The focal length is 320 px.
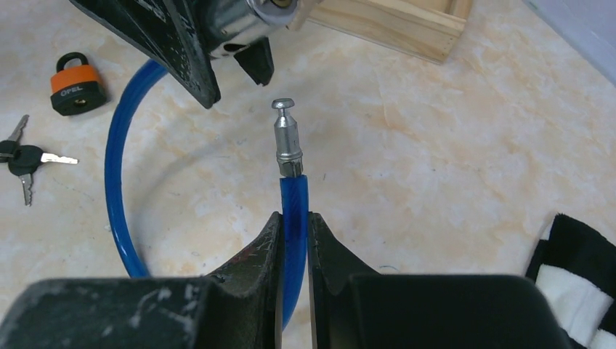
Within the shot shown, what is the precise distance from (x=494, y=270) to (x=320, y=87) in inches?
9.74

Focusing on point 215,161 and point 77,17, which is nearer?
point 215,161

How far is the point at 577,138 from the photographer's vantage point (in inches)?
13.07

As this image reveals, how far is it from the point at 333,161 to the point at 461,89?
16.9 cm

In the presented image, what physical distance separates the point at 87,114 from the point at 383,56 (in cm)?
32.6

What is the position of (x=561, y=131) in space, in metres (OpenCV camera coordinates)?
(0.272, -0.049, 0.334)

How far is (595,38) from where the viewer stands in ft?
1.20

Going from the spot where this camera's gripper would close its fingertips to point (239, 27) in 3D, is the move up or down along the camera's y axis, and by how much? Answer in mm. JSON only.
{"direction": "up", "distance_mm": 73}

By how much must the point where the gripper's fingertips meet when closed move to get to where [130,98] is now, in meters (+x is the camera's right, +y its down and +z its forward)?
(-0.112, -0.071, 0.054)

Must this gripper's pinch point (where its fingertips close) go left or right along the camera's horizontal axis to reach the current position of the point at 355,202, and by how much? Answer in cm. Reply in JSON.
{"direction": "right", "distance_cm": 4.9}

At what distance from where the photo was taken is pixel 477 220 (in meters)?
0.30

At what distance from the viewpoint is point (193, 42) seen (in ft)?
0.39

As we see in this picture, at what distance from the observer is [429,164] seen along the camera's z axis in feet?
1.04

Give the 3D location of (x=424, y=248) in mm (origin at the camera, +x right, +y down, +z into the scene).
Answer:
(108, 66, 291)

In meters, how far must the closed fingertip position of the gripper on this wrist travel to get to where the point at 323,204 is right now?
0.15

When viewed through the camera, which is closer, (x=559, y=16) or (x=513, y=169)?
(x=513, y=169)

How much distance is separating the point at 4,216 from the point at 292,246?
31.0 centimetres

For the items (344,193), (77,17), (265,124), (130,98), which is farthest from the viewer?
(77,17)

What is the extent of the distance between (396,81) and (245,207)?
0.21 meters

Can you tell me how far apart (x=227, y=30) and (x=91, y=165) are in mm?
271

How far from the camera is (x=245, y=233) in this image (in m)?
0.29

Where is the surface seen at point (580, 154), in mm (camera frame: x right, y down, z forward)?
(287, -23, 326)

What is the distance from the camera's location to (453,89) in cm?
34.6

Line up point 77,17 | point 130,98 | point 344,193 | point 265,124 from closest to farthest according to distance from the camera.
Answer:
point 130,98 → point 344,193 → point 265,124 → point 77,17

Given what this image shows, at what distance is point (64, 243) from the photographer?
282 mm

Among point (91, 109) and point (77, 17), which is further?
point (77, 17)

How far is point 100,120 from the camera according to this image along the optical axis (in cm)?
32.2
